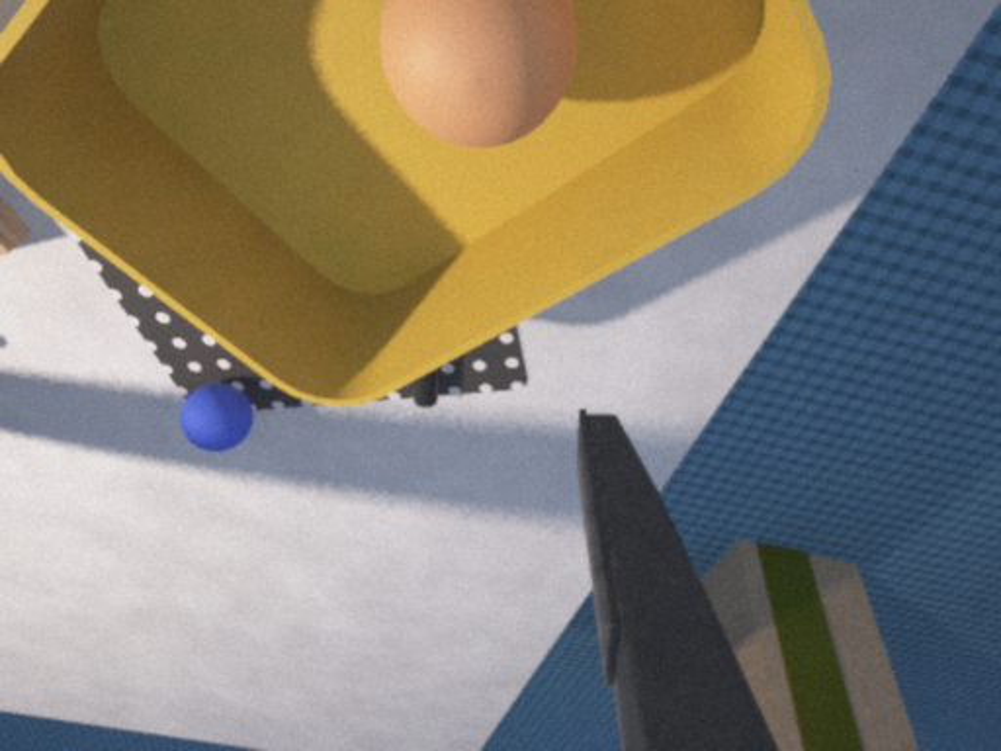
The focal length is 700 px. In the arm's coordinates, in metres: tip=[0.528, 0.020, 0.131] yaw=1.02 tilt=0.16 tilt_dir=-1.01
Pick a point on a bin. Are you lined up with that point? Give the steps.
Bin: pixel (362, 206)
Where the gripper would land: (409, 89)
Gap right in the picture ≈ -0.040 m
Gap up in the picture ≈ -0.078 m
Picture right, in the arm's axes = (cos(yaw), sin(yaw)) = (cos(1.02), sin(1.02)) = (0.523, 0.852)
Picture up, in the arm's axes = (-sin(yaw), cos(yaw)) = (-0.852, 0.523)
Move = gap right × picture right + gap up × picture up = -0.040 × (0.523, 0.852) + (-0.078) × (-0.852, 0.523) = (0.046, -0.075) m
New position = tip + move = (0.528, 0.020) + (0.046, -0.075) = (0.574, -0.055) m
Length of the move = √(0.046² + (-0.075)²) = 0.088 m
Lined up (within 0.02 m)? 0.088 ≥ 0.02, so no
